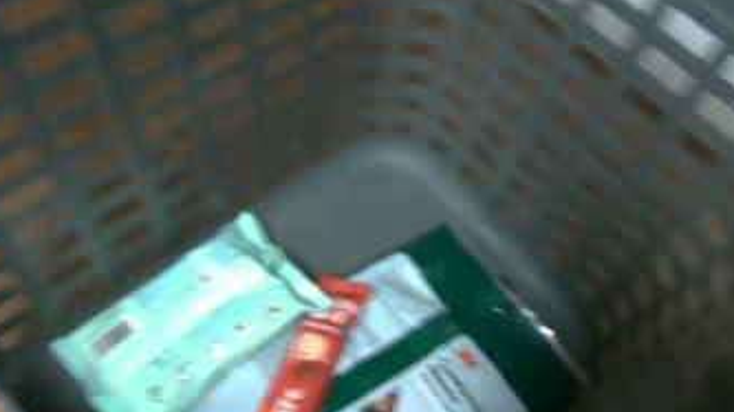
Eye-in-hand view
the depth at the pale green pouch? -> 39.0cm
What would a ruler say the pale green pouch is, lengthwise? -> 13.1cm
